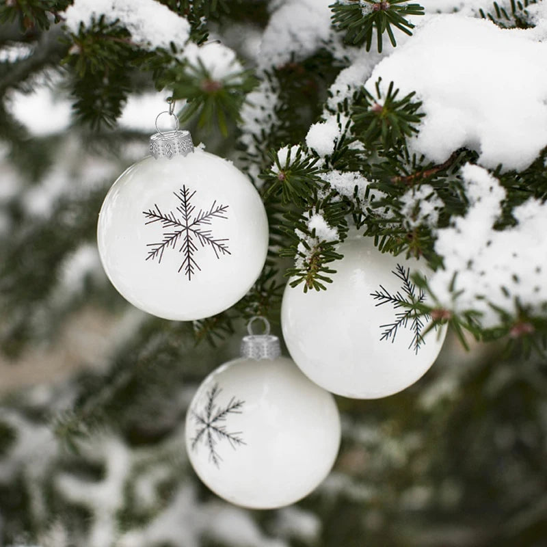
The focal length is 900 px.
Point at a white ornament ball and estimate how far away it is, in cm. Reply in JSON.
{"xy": [183, 235], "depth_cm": 36.4}
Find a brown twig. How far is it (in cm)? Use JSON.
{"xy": [426, 171], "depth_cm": 35.1}
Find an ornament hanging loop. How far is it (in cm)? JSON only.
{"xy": [170, 137], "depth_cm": 37.5}
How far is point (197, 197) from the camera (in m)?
0.367
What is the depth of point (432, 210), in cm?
34.2
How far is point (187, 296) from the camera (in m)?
0.369
